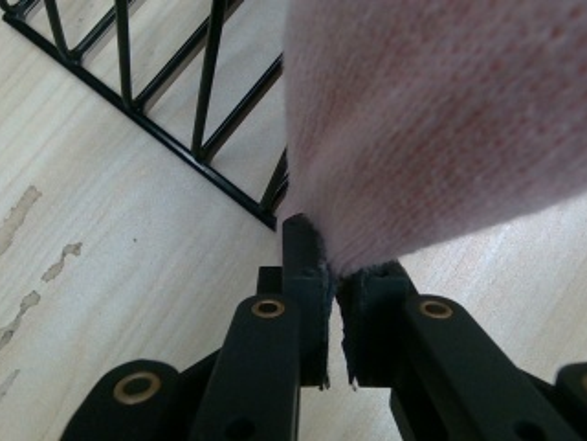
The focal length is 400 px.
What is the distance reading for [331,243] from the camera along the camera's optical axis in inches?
3.40

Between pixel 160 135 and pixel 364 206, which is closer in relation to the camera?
pixel 364 206

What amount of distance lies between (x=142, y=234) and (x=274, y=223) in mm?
49

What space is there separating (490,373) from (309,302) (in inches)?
1.32

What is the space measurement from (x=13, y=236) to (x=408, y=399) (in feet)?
0.486

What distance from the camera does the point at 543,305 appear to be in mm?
148

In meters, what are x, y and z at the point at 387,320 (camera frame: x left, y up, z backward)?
(-0.019, -0.020, -0.080)

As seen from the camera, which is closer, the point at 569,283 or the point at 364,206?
the point at 364,206

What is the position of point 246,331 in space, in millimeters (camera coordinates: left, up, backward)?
(8, -19, -66)

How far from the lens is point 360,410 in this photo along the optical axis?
14.2 cm

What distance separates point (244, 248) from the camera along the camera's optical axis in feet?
0.484

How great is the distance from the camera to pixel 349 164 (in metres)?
0.076

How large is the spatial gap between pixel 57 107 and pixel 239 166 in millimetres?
75

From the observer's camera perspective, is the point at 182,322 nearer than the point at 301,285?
No

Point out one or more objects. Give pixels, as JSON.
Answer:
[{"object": "pink knit", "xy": [474, 138]}]

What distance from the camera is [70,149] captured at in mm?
151

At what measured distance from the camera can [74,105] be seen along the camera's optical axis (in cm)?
15.3

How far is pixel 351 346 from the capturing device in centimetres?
8.4
